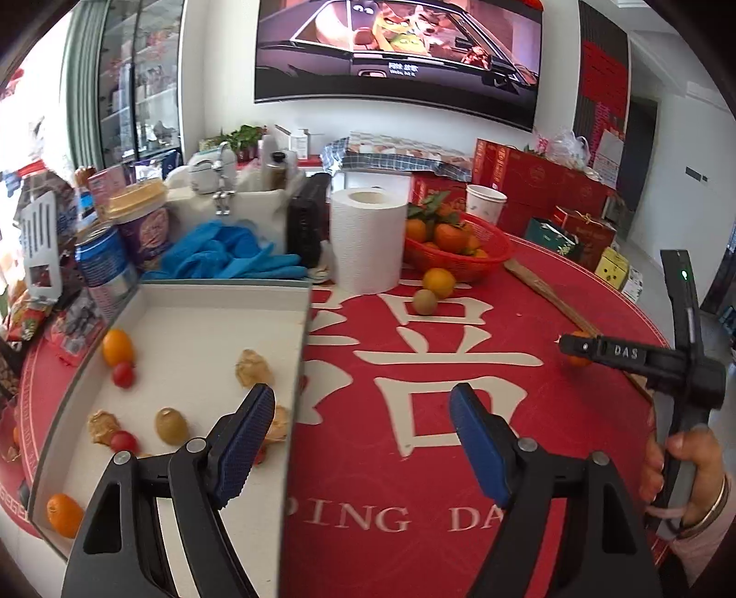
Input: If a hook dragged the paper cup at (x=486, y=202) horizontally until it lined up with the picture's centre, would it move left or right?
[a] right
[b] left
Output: b
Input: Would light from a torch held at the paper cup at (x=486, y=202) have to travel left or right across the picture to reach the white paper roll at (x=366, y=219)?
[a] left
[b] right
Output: a
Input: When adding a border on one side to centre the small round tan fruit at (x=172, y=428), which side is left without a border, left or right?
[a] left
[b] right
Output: b
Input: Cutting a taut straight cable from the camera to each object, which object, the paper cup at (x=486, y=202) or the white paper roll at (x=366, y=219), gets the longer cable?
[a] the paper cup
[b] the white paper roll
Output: a
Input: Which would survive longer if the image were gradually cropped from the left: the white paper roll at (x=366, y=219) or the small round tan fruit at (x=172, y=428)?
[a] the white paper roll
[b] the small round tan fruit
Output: a
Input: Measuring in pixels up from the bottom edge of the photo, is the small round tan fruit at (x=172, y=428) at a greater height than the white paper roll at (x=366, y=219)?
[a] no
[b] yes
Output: a
